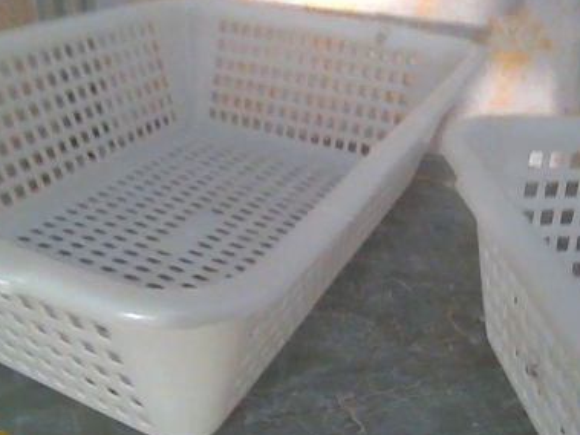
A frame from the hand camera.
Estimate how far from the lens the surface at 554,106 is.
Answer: approx. 47.0 cm
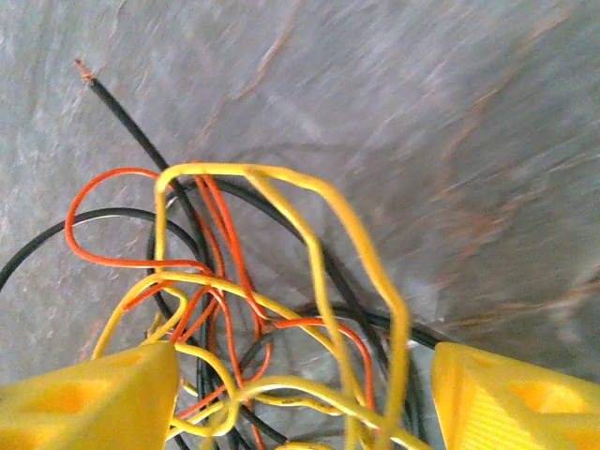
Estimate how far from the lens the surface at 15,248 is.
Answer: approx. 21.3 cm
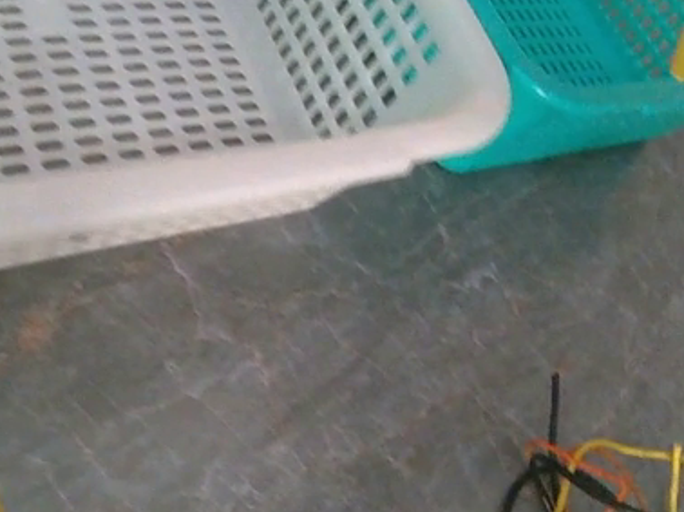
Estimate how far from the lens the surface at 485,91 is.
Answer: approx. 25.9 cm
